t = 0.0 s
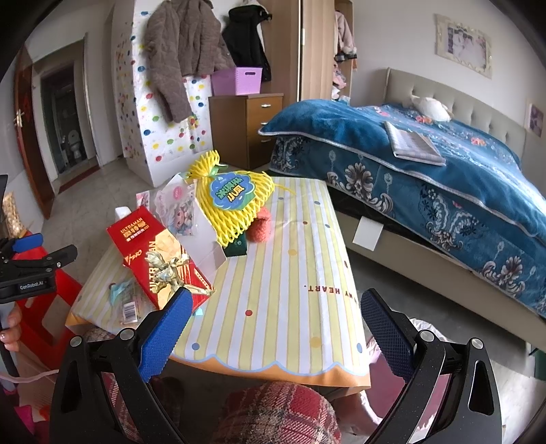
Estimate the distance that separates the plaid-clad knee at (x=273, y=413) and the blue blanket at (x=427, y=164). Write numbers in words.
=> five hundred seventy-four millimetres
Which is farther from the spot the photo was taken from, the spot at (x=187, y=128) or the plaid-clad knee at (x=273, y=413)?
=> the spot at (x=187, y=128)
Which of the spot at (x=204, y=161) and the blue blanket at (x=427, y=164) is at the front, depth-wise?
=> the spot at (x=204, y=161)
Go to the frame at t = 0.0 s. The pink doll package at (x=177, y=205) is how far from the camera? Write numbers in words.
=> two hundred eighty-five millimetres
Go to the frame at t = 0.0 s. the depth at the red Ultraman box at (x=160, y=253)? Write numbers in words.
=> two hundred fifty-nine millimetres
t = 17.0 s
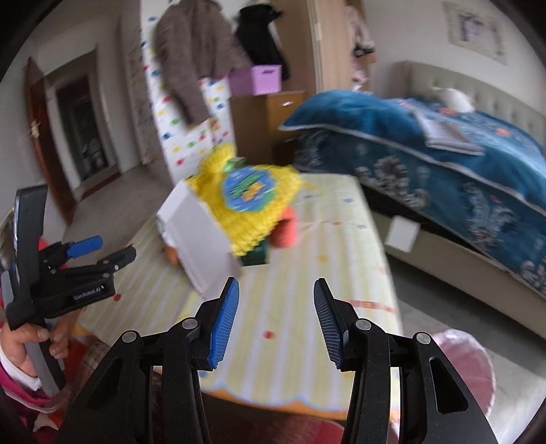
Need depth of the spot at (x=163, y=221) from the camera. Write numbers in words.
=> two hundred eighty-seven millimetres
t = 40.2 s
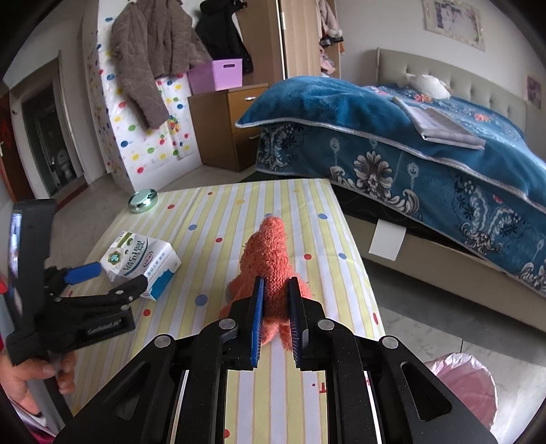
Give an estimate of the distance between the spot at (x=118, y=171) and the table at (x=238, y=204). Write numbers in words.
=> one thousand five hundred sixty-three millimetres
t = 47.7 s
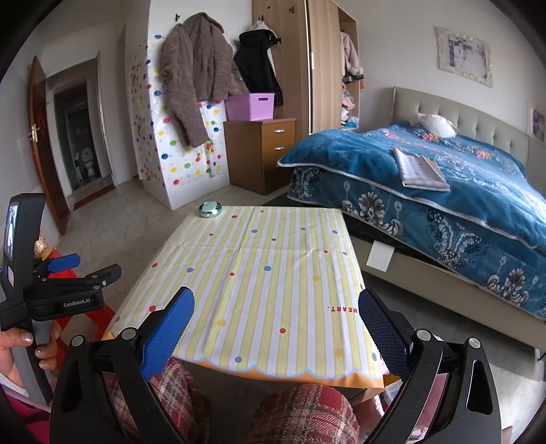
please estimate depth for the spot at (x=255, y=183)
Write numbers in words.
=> one thousand six hundred seventy-eight millimetres
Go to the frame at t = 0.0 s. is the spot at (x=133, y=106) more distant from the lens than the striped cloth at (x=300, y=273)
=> yes
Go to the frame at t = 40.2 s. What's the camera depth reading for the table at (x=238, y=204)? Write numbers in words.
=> three hundred forty-eight millimetres
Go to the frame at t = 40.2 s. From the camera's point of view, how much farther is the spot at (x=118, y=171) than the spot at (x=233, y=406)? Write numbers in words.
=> one thousand one hundred fifty-two millimetres
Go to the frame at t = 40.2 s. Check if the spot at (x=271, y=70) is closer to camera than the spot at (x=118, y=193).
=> yes
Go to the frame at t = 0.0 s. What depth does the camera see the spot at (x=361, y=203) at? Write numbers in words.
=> six hundred fifteen millimetres
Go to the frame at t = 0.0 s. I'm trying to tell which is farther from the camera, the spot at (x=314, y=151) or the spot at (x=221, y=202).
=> the spot at (x=314, y=151)
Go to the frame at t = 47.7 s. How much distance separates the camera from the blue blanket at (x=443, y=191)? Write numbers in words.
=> four hundred thirty-five millimetres
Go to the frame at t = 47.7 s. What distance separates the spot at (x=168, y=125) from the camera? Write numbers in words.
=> one thousand two hundred thirty-six millimetres
